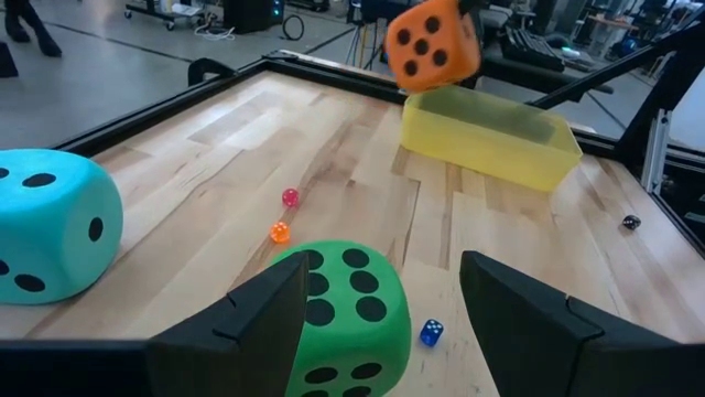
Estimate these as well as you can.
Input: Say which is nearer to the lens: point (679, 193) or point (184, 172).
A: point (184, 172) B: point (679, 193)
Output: A
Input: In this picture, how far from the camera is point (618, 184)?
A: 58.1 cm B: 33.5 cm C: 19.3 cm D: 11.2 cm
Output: A
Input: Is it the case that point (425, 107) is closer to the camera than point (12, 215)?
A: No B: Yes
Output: A
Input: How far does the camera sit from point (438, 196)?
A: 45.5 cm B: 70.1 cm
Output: A
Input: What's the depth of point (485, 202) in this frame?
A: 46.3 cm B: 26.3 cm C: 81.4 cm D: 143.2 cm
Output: A
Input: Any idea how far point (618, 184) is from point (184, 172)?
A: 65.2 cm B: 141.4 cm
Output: A
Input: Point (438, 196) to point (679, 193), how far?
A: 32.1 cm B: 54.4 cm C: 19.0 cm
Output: B
